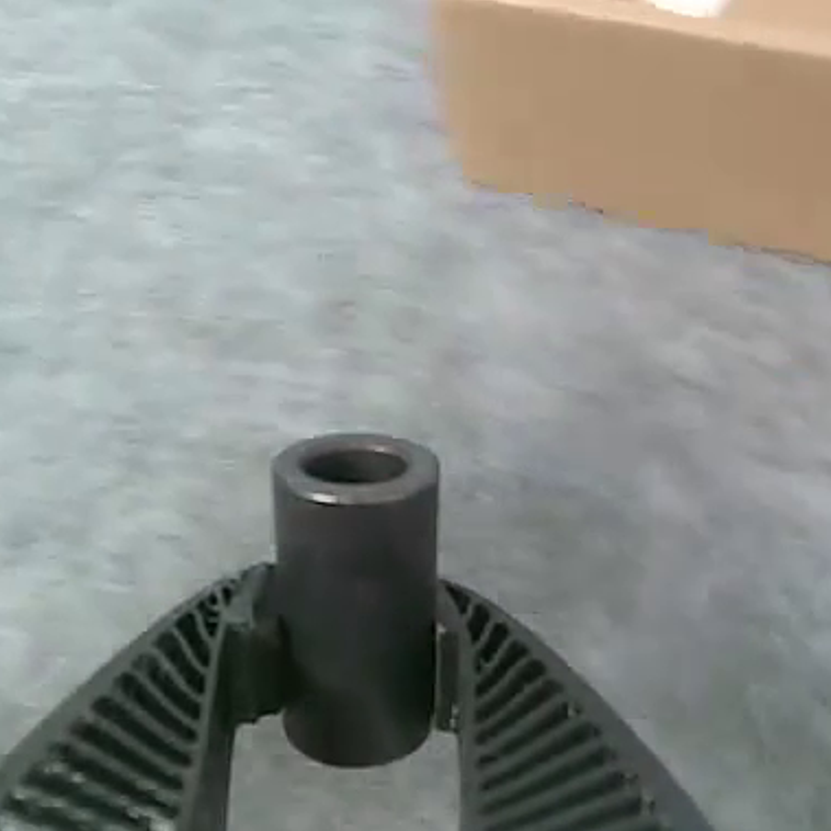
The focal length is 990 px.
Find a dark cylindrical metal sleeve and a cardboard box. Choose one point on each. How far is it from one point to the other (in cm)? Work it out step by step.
Dark cylindrical metal sleeve: at (356, 586), depth ≈ 11.9 cm
Cardboard box: at (766, 126), depth ≈ 24.0 cm
Offset across the image ≈ 13.1 cm
Depth offset = 24.0 - 11.9 = 12.1 cm
Total distance = sqrt(offset across the image^2 + depth offset^2) = sqrt(13.1^2 + 12.1^2) = 17.8 cm
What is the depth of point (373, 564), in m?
0.119
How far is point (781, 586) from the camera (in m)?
0.230
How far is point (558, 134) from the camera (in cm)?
27.1
